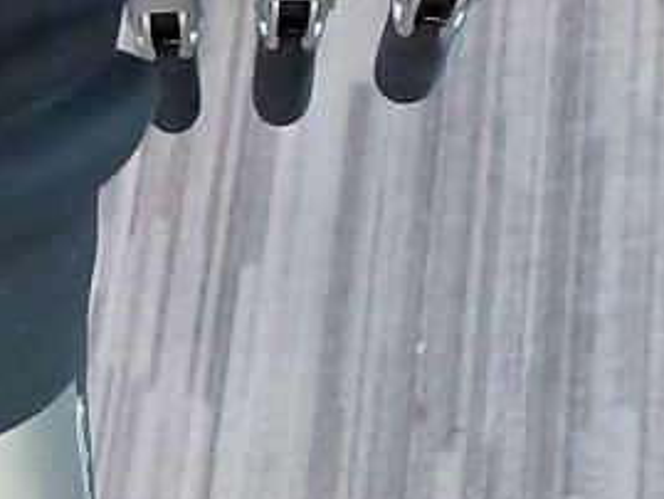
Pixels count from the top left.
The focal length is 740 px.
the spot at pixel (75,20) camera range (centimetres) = 4.5
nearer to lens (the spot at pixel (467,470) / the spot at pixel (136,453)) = spot at pixel (467,470)
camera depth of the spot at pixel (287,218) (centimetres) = 71.0
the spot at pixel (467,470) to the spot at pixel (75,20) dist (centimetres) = 57.7
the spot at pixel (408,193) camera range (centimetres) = 66.2
